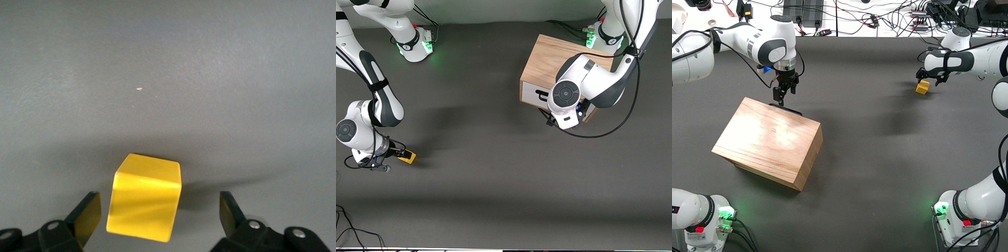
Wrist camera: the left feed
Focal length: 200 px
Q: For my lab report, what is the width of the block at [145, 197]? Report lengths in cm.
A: The real width of the block at [145, 197] is roughly 4.7cm.
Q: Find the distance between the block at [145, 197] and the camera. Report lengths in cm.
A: From the lens, the block at [145, 197] is about 14.0cm away.
